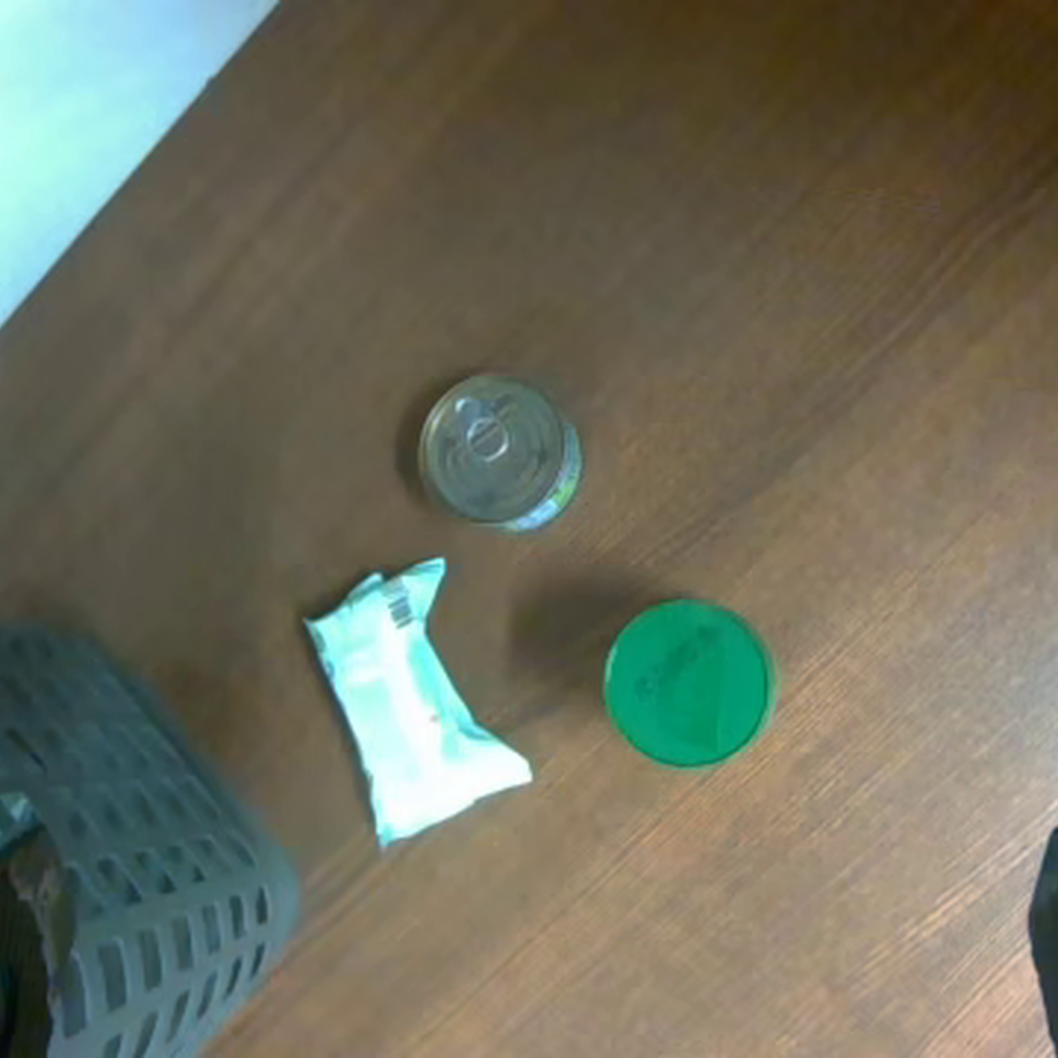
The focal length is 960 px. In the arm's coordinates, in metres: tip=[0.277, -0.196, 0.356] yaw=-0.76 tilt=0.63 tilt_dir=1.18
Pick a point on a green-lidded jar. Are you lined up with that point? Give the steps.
Green-lidded jar: pixel (692, 677)
Spot straight below the gripper: (747, 729)
Error right in the image ~ -0.021 m
Error up in the image ~ 0.019 m
Image right, in the arm's axes = (cos(yaw), sin(yaw)) = (cos(-0.76), sin(-0.76)) = (0.725, -0.689)
Image up, in the arm's axes = (-sin(yaw), cos(yaw)) = (0.689, 0.725)
Move = error right * image right + error up * image up = -0.021 * (0.725, -0.689) + 0.019 * (0.689, 0.725) = (-0.002, 0.028) m
Goal = tip + move = (0.277, -0.196) + (-0.002, 0.028) = (0.275, -0.168) m
Length of the move = sqrt((-0.002)**2 + 0.028**2) = 0.028 m
Lined up (within 0.02 m)? 0.028 >= 0.02, so no
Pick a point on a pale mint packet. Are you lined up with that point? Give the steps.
Pale mint packet: pixel (436, 762)
Spot straight below the gripper: (747, 729)
Error right in the image ~ -0.148 m
Error up in the image ~ -0.021 m
Image right, in the arm's axes = (cos(yaw), sin(yaw)) = (cos(-0.76), sin(-0.76)) = (0.725, -0.689)
Image up, in the arm's axes = (-sin(yaw), cos(yaw)) = (0.689, 0.725)
Move = error right * image right + error up * image up = -0.148 * (0.725, -0.689) + (-0.021) * (0.689, 0.725) = (-0.122, 0.087) m
Goal = tip + move = (0.277, -0.196) + (-0.122, 0.087) = (0.155, -0.109) m
Length of the move = sqrt((-0.122)**2 + 0.087**2) = 0.150 m
Lined up (within 0.02 m)? 0.150 >= 0.02, so no
